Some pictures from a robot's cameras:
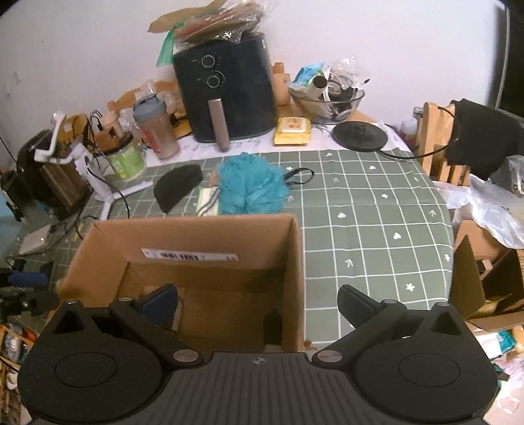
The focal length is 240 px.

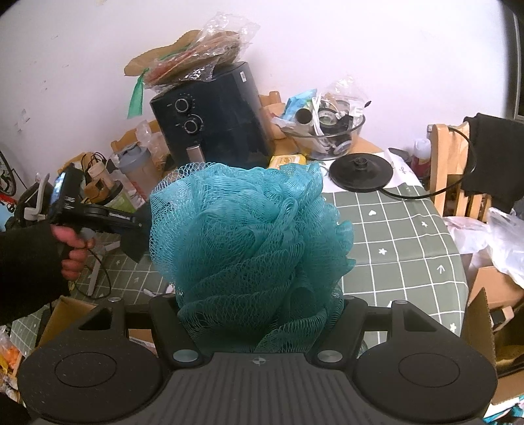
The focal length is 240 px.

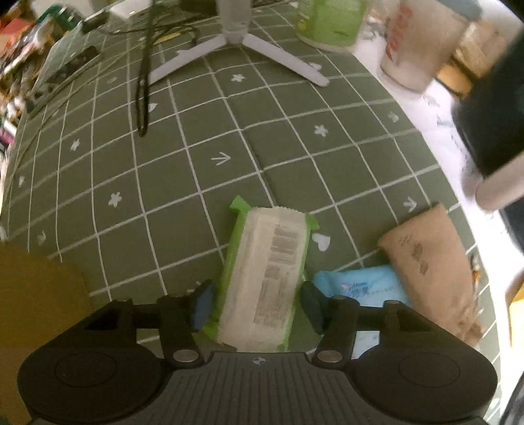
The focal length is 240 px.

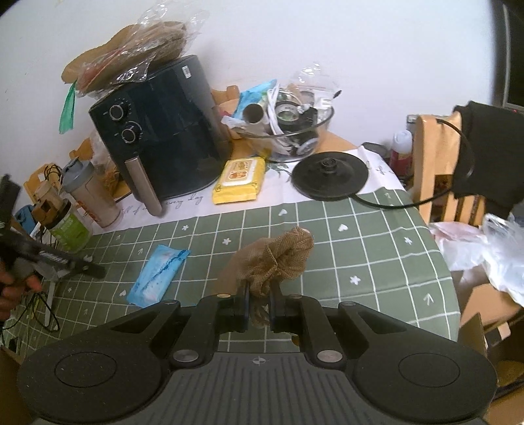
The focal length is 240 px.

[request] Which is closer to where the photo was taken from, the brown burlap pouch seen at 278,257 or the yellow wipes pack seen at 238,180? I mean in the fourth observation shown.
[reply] Should be the brown burlap pouch.
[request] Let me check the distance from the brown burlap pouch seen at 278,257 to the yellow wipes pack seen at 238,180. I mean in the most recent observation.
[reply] I'd say 35 centimeters.
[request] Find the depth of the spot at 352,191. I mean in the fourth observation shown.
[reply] Roughly 40 centimeters from the viewpoint.
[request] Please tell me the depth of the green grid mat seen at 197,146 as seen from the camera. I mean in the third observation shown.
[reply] It's 21 centimeters away.
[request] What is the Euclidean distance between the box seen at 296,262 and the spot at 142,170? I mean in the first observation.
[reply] I get 61 centimeters.
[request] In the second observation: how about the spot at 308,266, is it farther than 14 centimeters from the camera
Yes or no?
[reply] No.
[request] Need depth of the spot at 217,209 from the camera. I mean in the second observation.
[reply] I'd say 8 centimeters.
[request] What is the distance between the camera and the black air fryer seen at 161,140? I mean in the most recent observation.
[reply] I'd estimate 43 centimeters.
